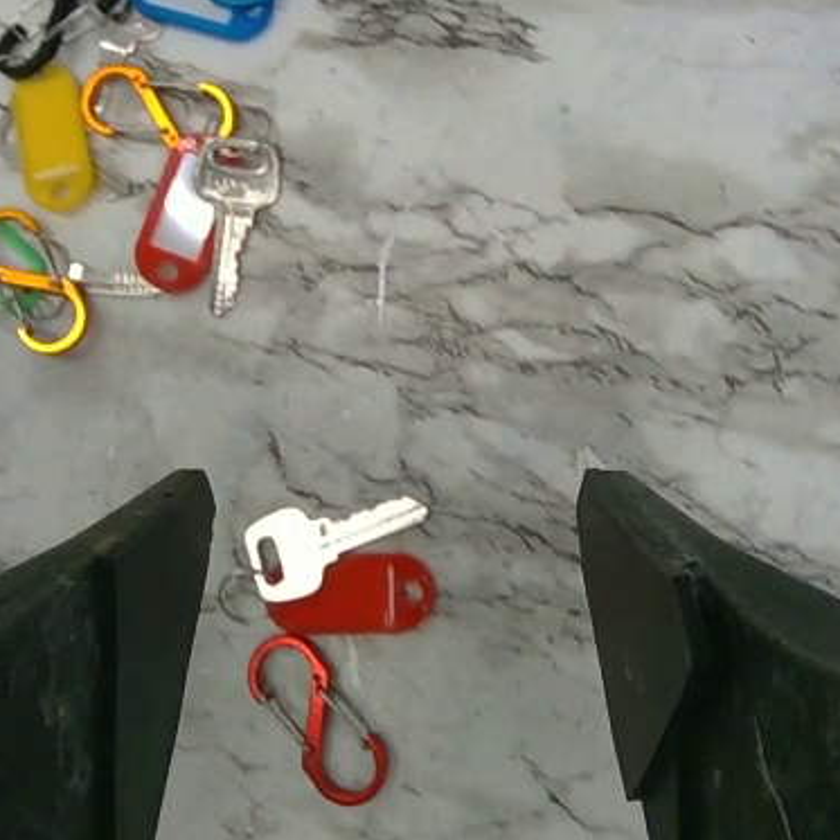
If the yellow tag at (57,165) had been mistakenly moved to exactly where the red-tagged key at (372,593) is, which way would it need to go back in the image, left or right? left
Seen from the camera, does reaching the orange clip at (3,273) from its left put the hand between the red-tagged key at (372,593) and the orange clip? no
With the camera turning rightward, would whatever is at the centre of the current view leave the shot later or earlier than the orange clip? later
